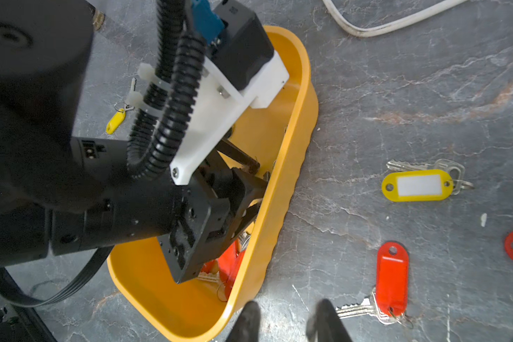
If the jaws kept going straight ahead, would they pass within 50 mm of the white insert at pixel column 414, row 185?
Nope
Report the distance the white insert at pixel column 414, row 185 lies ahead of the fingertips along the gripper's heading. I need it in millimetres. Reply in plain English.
Roughly 100 mm ahead of the tips.
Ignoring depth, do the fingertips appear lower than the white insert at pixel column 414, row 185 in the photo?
Yep.
